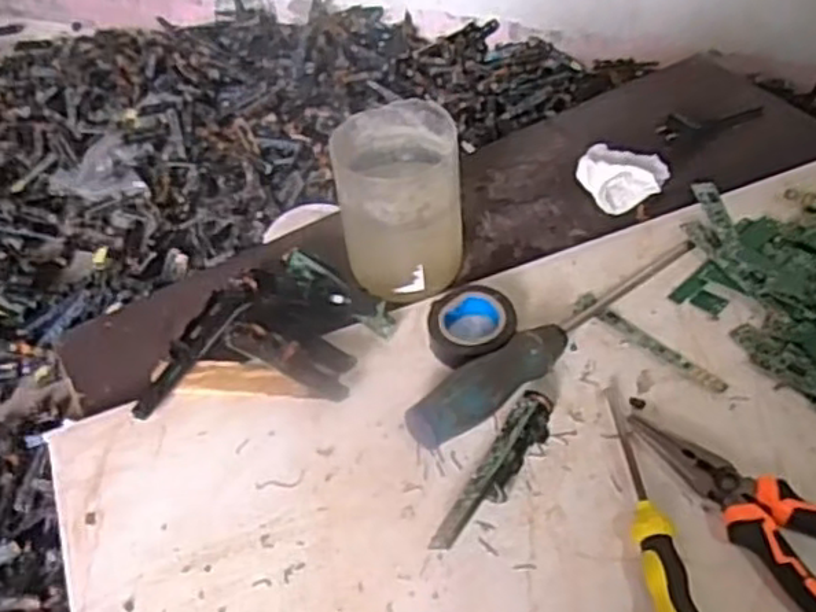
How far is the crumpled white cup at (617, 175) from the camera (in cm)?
60.9
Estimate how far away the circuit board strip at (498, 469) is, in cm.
43.3
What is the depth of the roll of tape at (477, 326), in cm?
50.4
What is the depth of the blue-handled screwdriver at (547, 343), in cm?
49.1
